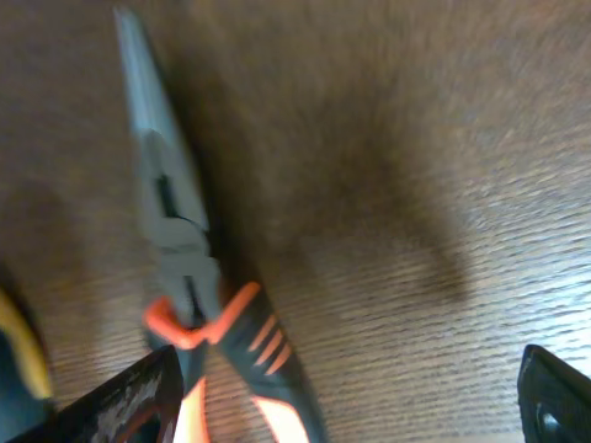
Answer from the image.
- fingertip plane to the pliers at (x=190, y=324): 1.5 centimetres
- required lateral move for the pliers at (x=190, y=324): left
